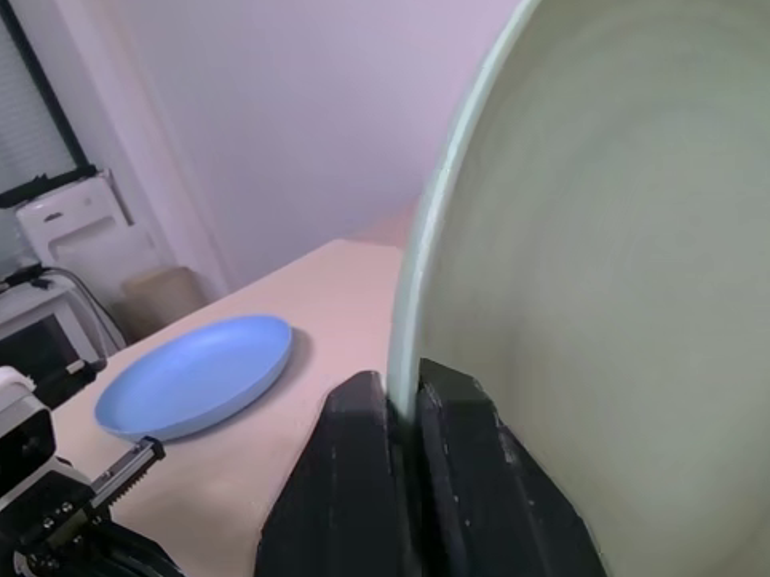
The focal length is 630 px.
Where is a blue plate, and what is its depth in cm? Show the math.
Pixel: (240, 360)
Opposite edges: (102, 427), (291, 333)
Apparent size = sqrt((291 - 102)^2 + (427 - 333)^2) = 211 px
True size: about 19.1 cm
Distance from the camera = focal length * true size / apparent size = 630 * 19.1 / 211 = 57.0 cm
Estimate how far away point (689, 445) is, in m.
0.141
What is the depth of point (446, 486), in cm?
6.7
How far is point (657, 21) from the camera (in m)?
0.119
